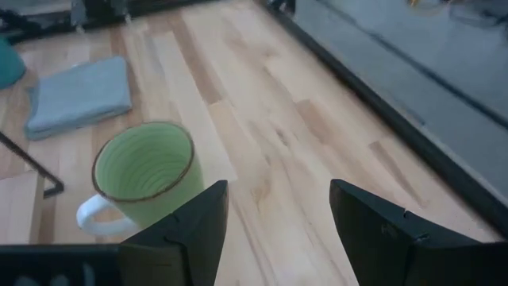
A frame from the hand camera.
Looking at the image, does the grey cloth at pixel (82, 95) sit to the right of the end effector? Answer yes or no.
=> No
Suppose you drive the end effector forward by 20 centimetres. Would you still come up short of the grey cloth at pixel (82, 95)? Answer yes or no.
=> Yes
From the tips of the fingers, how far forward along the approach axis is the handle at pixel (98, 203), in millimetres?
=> 95
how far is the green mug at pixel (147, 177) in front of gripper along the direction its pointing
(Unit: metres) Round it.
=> 0.15
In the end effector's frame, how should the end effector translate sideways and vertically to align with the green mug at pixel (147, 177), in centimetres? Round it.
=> left 13 and down 8
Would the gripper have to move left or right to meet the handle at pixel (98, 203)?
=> left
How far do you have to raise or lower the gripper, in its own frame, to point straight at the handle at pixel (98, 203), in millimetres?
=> down 71
